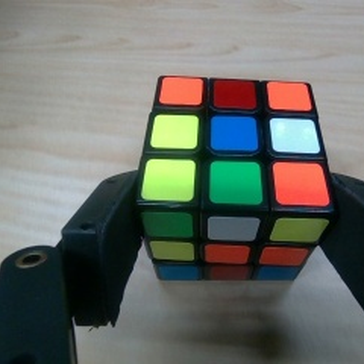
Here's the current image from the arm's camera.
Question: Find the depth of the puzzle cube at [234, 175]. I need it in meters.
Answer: 0.085 meters

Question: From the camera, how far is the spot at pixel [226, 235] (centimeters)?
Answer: 8.8 centimeters

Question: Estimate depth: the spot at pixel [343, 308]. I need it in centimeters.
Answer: 12.3 centimeters

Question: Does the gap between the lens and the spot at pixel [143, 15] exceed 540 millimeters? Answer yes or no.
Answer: no

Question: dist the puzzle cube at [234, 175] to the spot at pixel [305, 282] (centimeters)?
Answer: 7.2 centimeters

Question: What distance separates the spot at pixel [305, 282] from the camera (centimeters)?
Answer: 13.0 centimeters

